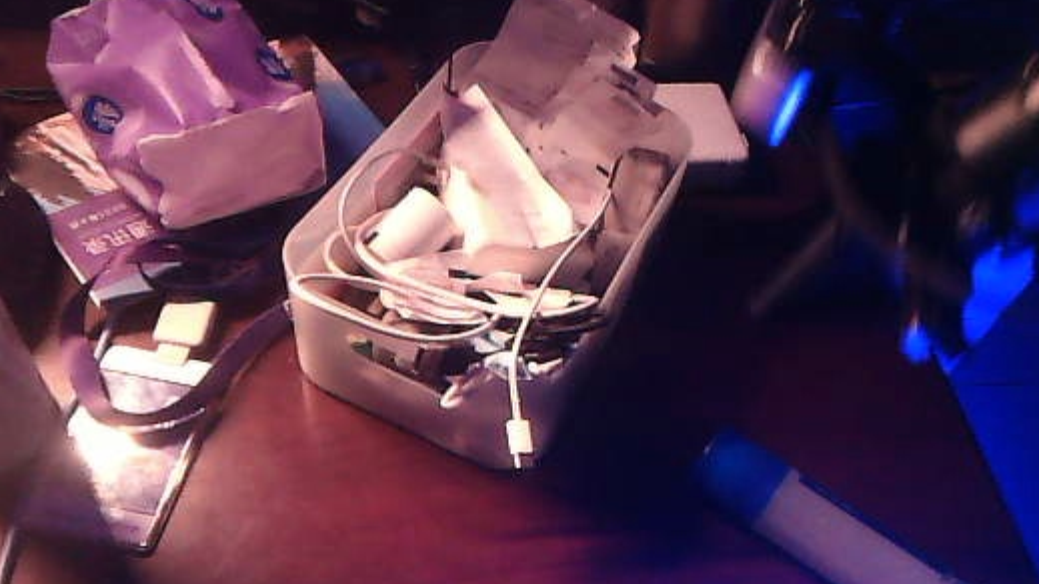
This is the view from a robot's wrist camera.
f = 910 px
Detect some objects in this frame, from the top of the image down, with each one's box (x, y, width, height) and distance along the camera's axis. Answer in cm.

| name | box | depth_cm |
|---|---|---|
| white plastic storage basket | [282, 44, 409, 424] | 44.8 |
| book | [10, 114, 154, 190] | 51.7 |
| white cylinder | [364, 188, 90, 74] | 47.6 |
| white charging cable | [504, 188, 109, 282] | 38.4 |
| purple lanyard | [60, 236, 232, 194] | 50.5 |
| white charging cable | [290, 272, 210, 72] | 42.4 |
| smartphone | [16, 344, 198, 212] | 44.0 |

